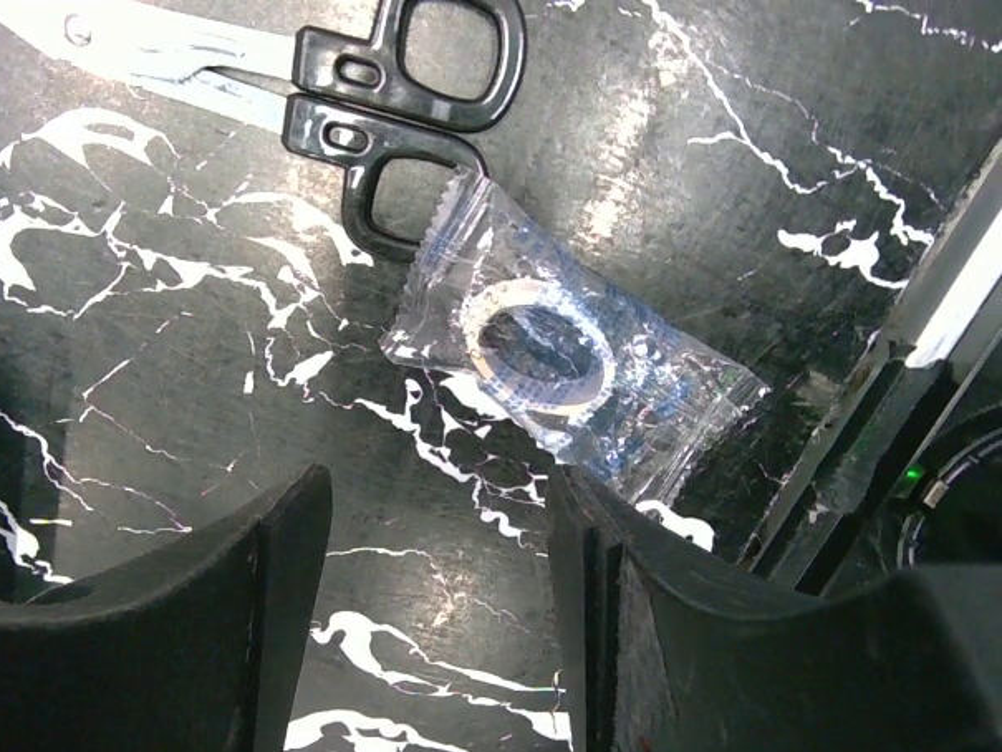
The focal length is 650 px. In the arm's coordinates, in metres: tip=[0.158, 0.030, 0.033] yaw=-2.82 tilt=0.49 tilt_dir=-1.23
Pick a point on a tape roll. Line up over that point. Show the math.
Tape roll: at (563, 355)
Where the gripper would land: (441, 428)
Gap right in the image ~ 0.031 m
Gap up in the image ~ 0.021 m
Image right, in the arm's axes = (cos(yaw), sin(yaw)) = (cos(-2.82), sin(-2.82)) = (-0.949, -0.316)
Image up, in the arm's axes = (-sin(yaw), cos(yaw)) = (0.316, -0.949)
Move = gap right * image right + gap up * image up = 0.031 * (-0.949, -0.316) + 0.021 * (0.316, -0.949) = (-0.023, -0.030) m
Target = tip + move = (0.158, 0.030) + (-0.023, -0.030) = (0.135, 0.000) m
Distance to move = sqrt((-0.023)**2 + (-0.030)**2) = 0.038 m
Lined up before moving (within 0.02 m)? 0.038 >= 0.02, so no
